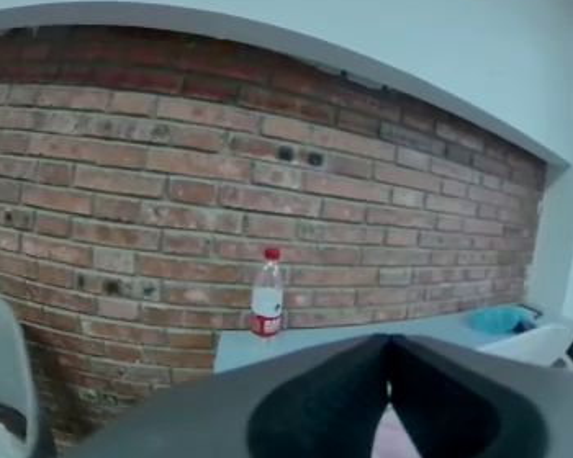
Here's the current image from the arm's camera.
Find the distance between point (x=326, y=82) and the camera. Use cm.
Answer:
57.1 cm.
Find the distance between point (x=454, y=326) and the camera. Use cm.
Answer:
63.4 cm.
Find the distance between point (x=162, y=249) and the camera. Use cm.
Answer:
59.5 cm.
Find the distance between point (x=233, y=198) and the camera. Use cm.
Answer:
59.5 cm.
Find the distance between point (x=531, y=170) and the camera. Use cm.
Answer:
67.9 cm.
Find the distance between point (x=324, y=22) and the camera. Use cm.
Answer:
42.1 cm.
Depth of point (x=369, y=231) from the viewer? Use cm.
Answer:
64.1 cm.
